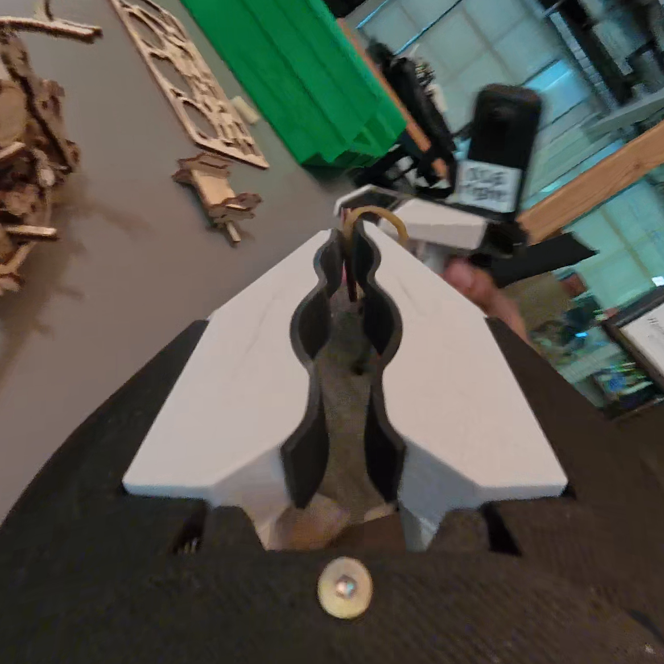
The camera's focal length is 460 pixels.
closest between the point at x=510, y=290 and the point at x=2, y=180: The point at x=2, y=180
camera depth of the point at x=506, y=152: 28.0 centimeters
the point at x=213, y=512 depth estimate: 6.5 centimeters
camera proximity the point at x=613, y=32 vs the point at x=455, y=329: The point at x=455, y=329
dist the point at x=613, y=32 to the point at x=506, y=152: 552.2 centimeters
depth to the point at x=545, y=491: 6.6 centimeters
